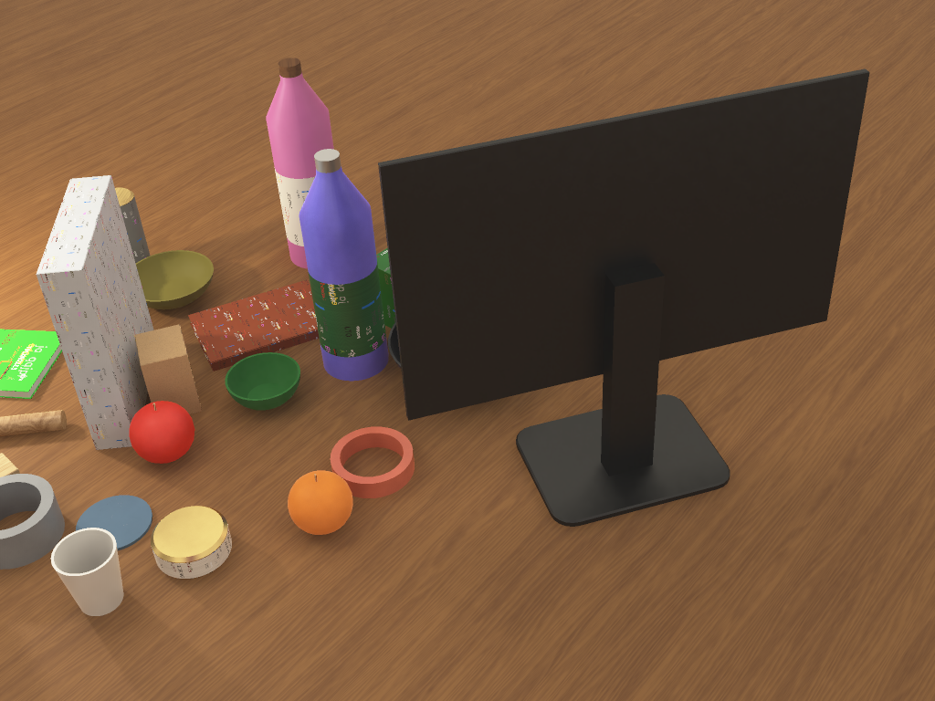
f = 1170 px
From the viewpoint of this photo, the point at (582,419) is 1.44 meters away.
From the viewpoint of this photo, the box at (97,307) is 1.34 meters away.
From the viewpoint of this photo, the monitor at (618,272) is 1.21 meters away.
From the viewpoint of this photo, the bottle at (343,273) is 1.43 meters away.
